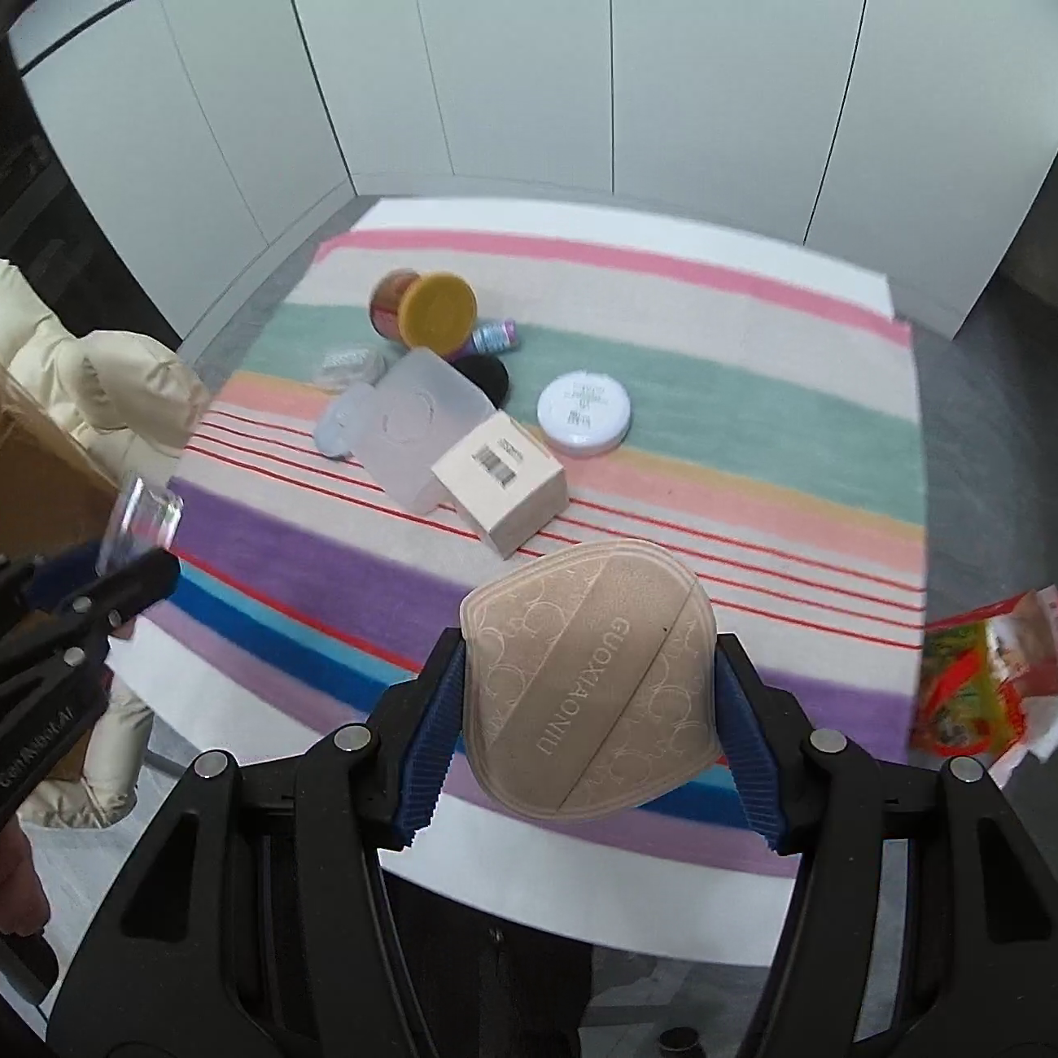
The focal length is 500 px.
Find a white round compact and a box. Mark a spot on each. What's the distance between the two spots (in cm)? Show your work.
White round compact: pixel (583, 413), depth ~ 29.5 cm
Box: pixel (498, 475), depth ~ 24.7 cm
Gap across the image ~ 5.9 cm
Depth gap = 29.5 - 24.7 = 4.8 cm
Straight-line distance = sqrt(gap across the image**2 + depth gap**2) = sqrt(5.9**2 + 4.8**2) = 7.6 cm
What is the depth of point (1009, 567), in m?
0.704
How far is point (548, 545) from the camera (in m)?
0.278
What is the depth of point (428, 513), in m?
0.289
